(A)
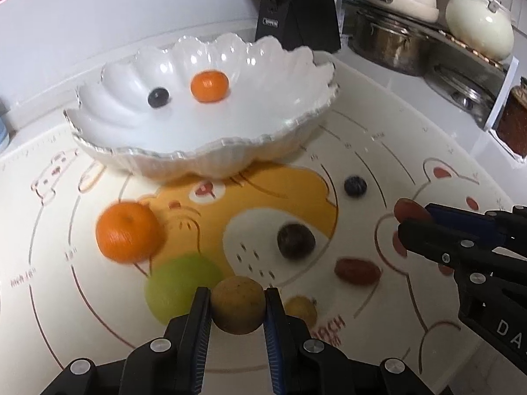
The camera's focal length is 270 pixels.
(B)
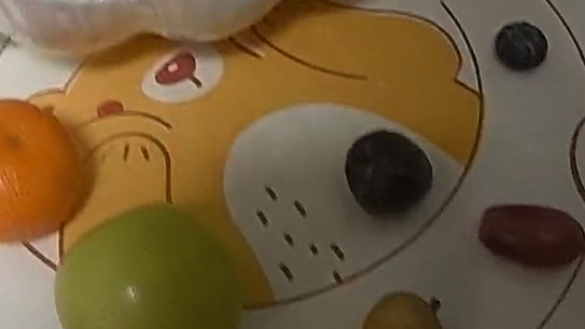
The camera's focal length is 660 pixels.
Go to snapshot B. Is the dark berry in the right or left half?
right
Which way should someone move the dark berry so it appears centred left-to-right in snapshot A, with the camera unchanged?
right
